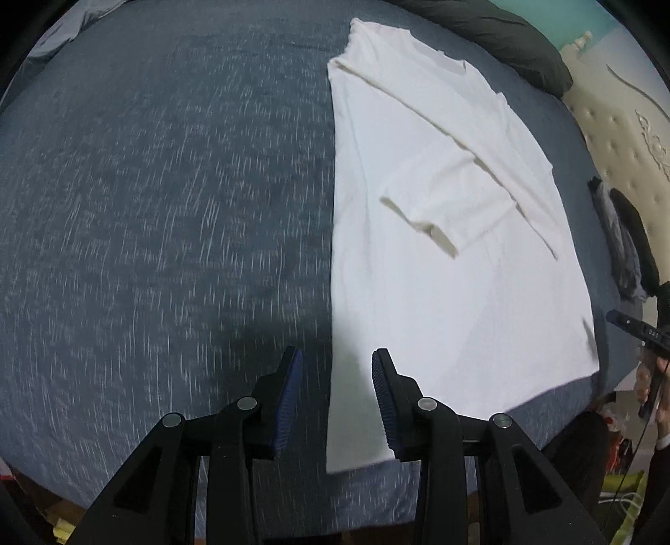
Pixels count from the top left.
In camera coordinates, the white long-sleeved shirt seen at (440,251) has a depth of 236 millimetres.
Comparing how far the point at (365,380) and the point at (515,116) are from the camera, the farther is the point at (515,116).
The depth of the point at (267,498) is 136 millimetres.
